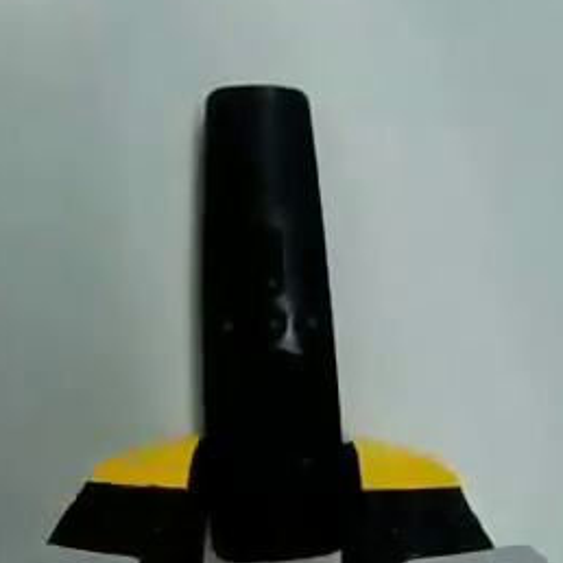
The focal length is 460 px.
Q: I'm curious how wide the remote is. Reply in plain English.
A: Measured across, the remote comes to 3.7 cm.
